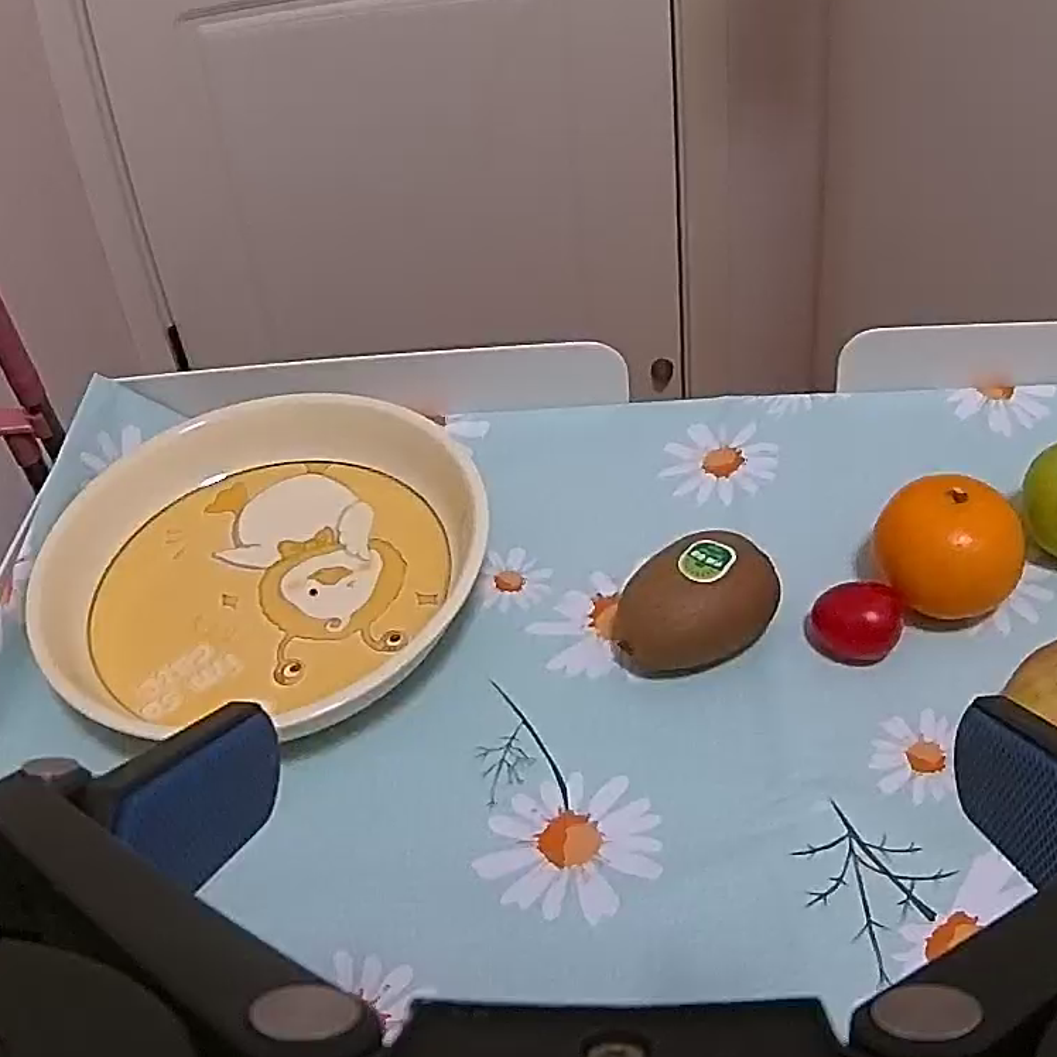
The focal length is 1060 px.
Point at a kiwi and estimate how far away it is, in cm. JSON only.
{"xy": [695, 605], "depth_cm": 38.2}
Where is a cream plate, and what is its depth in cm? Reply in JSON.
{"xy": [294, 548], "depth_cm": 45.3}
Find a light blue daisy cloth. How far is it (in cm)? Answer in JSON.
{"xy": [751, 828], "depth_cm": 34.4}
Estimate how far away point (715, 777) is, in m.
0.360
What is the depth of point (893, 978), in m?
0.295
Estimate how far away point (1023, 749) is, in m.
0.121
